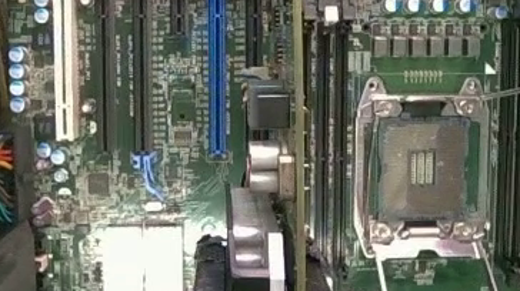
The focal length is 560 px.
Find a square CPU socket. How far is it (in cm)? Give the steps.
Location: (423, 151)
Edges: (422, 119), (422, 220)
Size in pixels = 220 − 119 = 101 px
Real size ≈ 5.8 cm
Depth = focal length × real size / size in pixels = 560 × 5.8 / 101 = 32.2 cm
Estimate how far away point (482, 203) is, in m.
0.32
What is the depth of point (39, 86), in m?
0.31
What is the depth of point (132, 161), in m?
0.31
